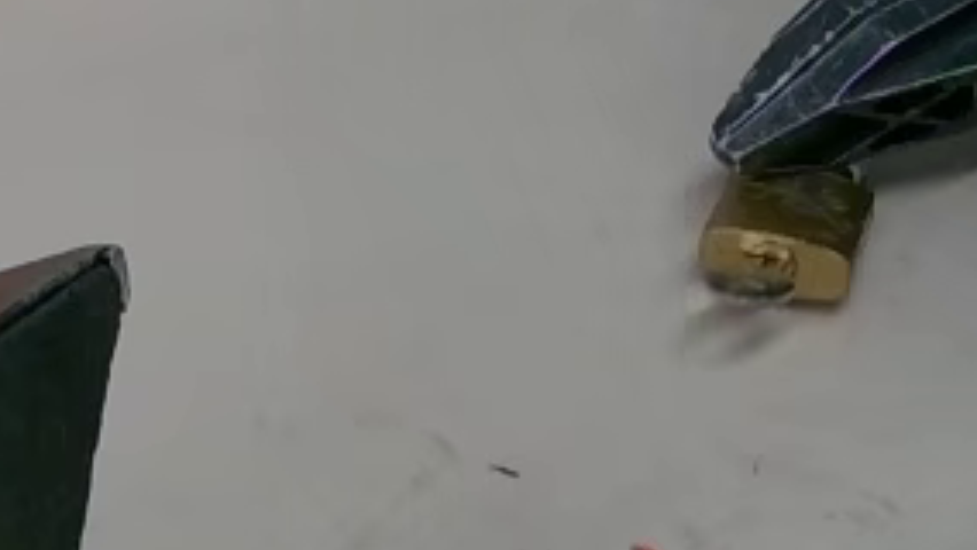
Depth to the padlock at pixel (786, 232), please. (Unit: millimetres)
207
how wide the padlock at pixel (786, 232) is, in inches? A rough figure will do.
1
